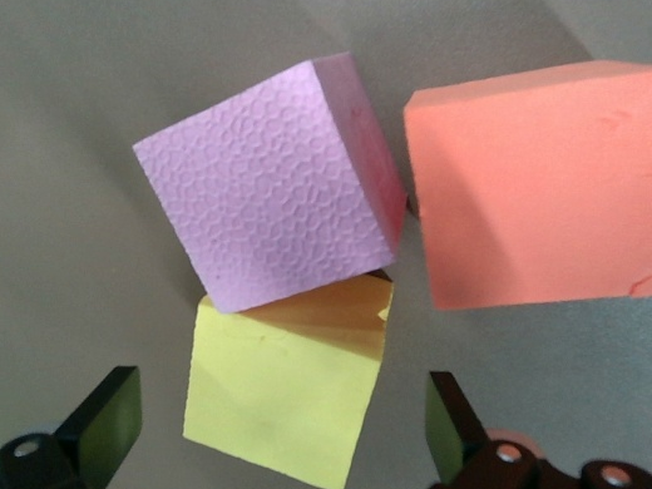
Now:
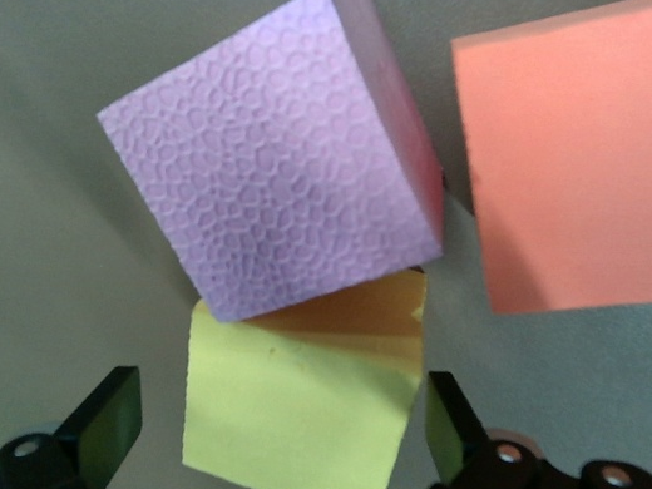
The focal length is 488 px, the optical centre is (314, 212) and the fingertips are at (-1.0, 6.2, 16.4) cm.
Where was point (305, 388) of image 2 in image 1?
[288, 370]
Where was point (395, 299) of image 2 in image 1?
[362, 300]
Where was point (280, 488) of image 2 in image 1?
[265, 457]
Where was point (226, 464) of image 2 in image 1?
[220, 436]
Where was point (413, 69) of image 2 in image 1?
[385, 112]
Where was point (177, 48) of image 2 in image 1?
[191, 87]
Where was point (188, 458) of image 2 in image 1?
[188, 431]
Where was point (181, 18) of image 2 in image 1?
[195, 63]
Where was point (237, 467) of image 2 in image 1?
[230, 439]
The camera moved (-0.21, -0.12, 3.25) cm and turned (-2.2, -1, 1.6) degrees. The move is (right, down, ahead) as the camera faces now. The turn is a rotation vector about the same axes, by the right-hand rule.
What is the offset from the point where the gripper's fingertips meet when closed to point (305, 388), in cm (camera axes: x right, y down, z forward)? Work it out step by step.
In image 1: (288, 370)
Lens distortion: small
With the camera's turn undone = (288, 370) rotated by (2.2, 1, -1.6) degrees = (301, 350)
Parallax in y = 350 - 388 = -38 px
Pixels from centre = 350 - 212 = 138 px
Depth = (focal length × move down - pixels from centre × move ahead) / parallax = (488 × (-0.12) - 138 × 3.25) / (-38) = (-58.56 - 448.5) / (-38) = -507.06 / (-38) = 13.3 cm
Right of the camera = (x - centre x) × depth / focal length = (305 - 314) × 13.3 / 488 = -0.2 cm
Down from the camera = (y - centre y) × depth / focal length = (388 - 212) × 13.3 / 488 = 4.8 cm
From the fingertips = (right, down, depth) - fingertips = (-0.2, 4.8, 13.3) - (-1.0, 6.2, 16.4) = (0.8, -1.4, -3.1) cm
Between the fingers? maybe
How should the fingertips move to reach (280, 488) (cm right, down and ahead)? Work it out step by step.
In image 1: (265, 457)
Lens distortion: small
With the camera's turn undone = (265, 457) rotated by (2.2, 1, -1.6) degrees = (281, 435)
Parallax in y = 435 - 488 = -53 px
Pixels from centre = 435 - 212 = 223 px
Depth = (focal length × move down - pixels from centre × move ahead) / parallax = (488 × (-0.12) - 223 × 3.25) / (-53) = (-58.56 - 724.75) / (-53) = -783.31 / (-53) = 14.8 cm
Right of the camera = (x - centre x) × depth / focal length = (280 - 314) × 14.8 / 488 = -1.0 cm
Down from the camera = (y - centre y) × depth / focal length = (488 - 212) × 14.8 / 488 = 8.4 cm
From the fingertips = (right, down, depth) - fingertips = (-1.0, 8.4, 14.8) - (-1.0, 6.2, 16.4) = (0.0, 2.2, -1.6) cm
Between the fingers? no
